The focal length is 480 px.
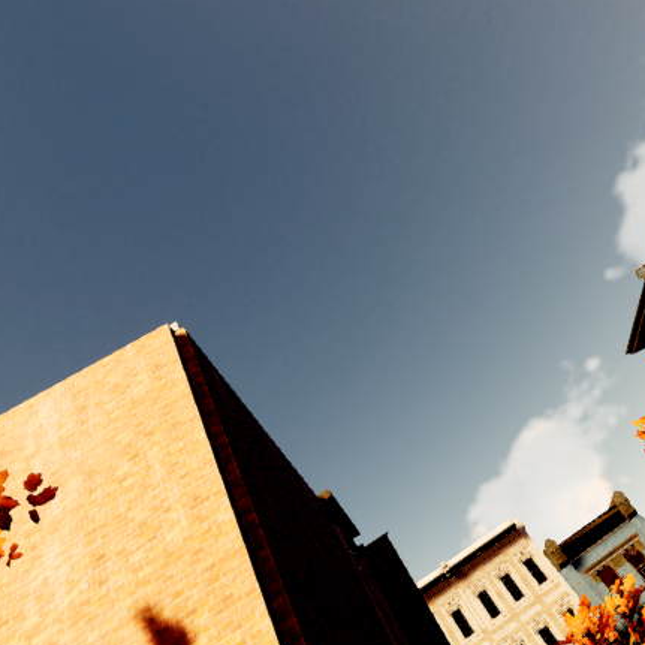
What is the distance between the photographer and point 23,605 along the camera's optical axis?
16.9ft

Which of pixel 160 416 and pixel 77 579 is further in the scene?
pixel 160 416

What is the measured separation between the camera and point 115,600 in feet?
16.0

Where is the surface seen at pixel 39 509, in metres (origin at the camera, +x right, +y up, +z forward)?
(-3.37, -2.26, 5.93)

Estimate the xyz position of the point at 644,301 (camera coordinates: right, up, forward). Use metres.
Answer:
(14.97, 0.93, 21.35)

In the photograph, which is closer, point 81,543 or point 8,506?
point 8,506

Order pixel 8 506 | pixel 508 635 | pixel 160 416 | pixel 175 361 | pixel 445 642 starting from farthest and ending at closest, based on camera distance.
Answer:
pixel 508 635, pixel 445 642, pixel 175 361, pixel 160 416, pixel 8 506

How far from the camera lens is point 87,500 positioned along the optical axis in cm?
580

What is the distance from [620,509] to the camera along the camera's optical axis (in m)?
25.8

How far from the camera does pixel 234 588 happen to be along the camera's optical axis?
15.0 feet

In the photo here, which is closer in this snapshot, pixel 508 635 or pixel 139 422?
pixel 139 422

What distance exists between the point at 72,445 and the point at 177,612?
2896mm

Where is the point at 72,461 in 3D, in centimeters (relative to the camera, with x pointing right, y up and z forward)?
(-316, -179, 628)

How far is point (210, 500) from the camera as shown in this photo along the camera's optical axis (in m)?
5.29

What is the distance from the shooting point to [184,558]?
16.2ft

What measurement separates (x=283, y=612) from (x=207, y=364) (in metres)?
4.20

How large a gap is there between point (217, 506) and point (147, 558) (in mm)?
852

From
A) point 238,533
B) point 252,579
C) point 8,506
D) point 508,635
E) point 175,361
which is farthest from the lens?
point 508,635

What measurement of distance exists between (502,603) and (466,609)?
6.54 ft

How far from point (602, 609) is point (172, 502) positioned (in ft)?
78.7

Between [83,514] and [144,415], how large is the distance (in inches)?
51.9

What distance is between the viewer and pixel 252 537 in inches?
200

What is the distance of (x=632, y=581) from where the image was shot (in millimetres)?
22005
